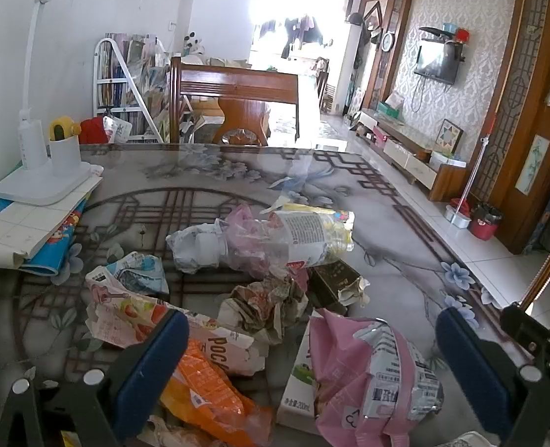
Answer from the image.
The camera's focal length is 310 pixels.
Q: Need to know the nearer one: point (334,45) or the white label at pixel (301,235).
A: Comparing point (334,45) and the white label at pixel (301,235), the smaller distance from the camera belongs to the white label at pixel (301,235).
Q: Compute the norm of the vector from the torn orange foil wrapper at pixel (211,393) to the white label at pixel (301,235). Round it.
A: The distance from the torn orange foil wrapper at pixel (211,393) to the white label at pixel (301,235) is 19 centimetres.
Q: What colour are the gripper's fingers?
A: They are dark navy blue.
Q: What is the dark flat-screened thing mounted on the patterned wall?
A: It is a small television.
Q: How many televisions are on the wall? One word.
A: One
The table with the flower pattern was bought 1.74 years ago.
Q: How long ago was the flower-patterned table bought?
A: 1.74 years ago
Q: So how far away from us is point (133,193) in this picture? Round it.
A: The estimated depth of point (133,193) from the camera is 49 centimetres.
